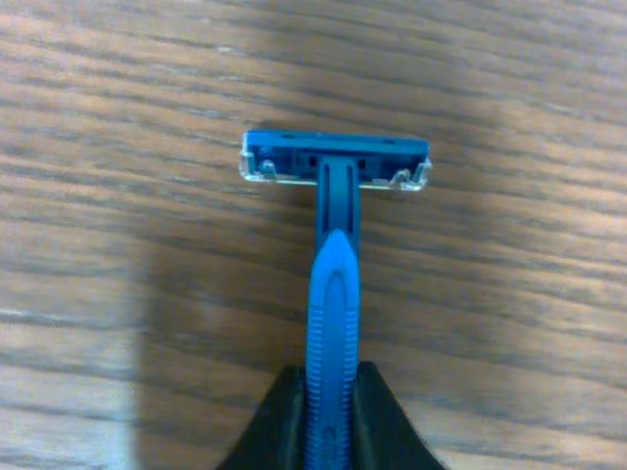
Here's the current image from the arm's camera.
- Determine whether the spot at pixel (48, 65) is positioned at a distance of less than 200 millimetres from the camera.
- Yes.
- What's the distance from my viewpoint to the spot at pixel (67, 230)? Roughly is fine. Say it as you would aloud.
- Ninety-eight millimetres.
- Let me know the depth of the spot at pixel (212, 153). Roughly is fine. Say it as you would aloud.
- One hundred two millimetres.
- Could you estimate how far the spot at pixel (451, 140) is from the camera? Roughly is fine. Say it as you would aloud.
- One hundred seven millimetres.
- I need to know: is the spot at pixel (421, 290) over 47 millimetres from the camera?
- Yes.
